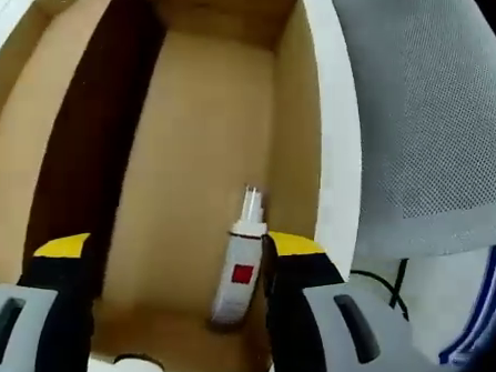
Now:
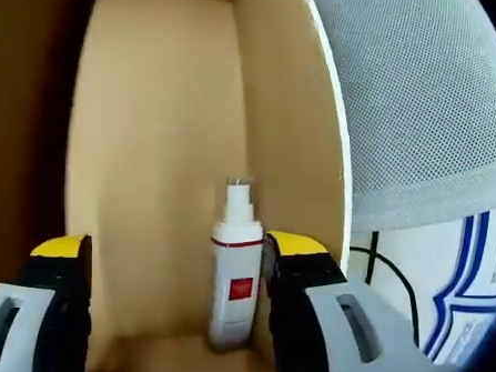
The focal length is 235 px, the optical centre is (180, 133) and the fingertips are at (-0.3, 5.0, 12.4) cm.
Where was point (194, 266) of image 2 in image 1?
[211, 253]
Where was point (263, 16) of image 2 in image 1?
[290, 66]
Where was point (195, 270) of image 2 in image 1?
[211, 256]
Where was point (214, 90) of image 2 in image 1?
[249, 120]
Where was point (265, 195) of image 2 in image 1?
[274, 202]
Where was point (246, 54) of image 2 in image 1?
[277, 95]
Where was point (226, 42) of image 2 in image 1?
[264, 84]
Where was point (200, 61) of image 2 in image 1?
[241, 97]
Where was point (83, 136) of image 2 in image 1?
[144, 144]
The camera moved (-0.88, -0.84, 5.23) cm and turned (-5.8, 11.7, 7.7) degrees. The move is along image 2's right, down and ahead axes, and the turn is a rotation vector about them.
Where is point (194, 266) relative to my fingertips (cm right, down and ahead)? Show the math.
In image 1: (211, 253)
Lens distortion: noticeable, but triangulation still works here
Corrected for the turn = (211, 253) rotated by (5.8, -11.7, -7.7) degrees = (176, 221)
Disparity in y = 221 − 266 = -45 px
Pixels from centre = 221 − 133 = 88 px
Depth = (focal length × move down − pixels from centre × move ahead) / disparity = (235 × (-0.84) − 88 × 5.23) / (-45) = (-197.4 − 460.24) / (-45) = -657.64 / (-45) = 14.6 cm
Right of the camera ≈ 1.0 cm
Down from the camera ≈ 9.4 cm
From the fingertips = (right, down, depth) − fingertips = (1.0, 9.4, 14.6) − (-0.3, 5.0, 12.4) = (1.3, 4.4, 2.2) cm
Would the fingertips close on that exact spot? no
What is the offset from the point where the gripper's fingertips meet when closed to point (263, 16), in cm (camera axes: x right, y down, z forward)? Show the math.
In image 1: (290, 66)
Lens distortion: noticeable, but triangulation still works here
Corrected for the turn = (290, 66) rotated by (5.8, -11.7, -7.7) degrees = (228, 34)
Disparity in x = 228 − 263 = -35 px
Pixels from centre = 228 − 180 = 48 px
Depth = (focal length × move right − pixels from centre × move ahead) / disparity = (235 × (-0.88) − 48 × 5.23) / (-35) = (-206.8 − 251.04) / (-35) = -457.84 / (-35) = 13.1 cm
Right of the camera ≈ 5.4 cm
Down from the camera ≈ -7.5 cm
From the fingertips = (right, down, depth) − fingertips = (5.4, -7.5, 13.1) − (-0.3, 5.0, 12.4) = (5.7, -12.5, 0.7) cm
Would the fingertips close on that exact spot? no
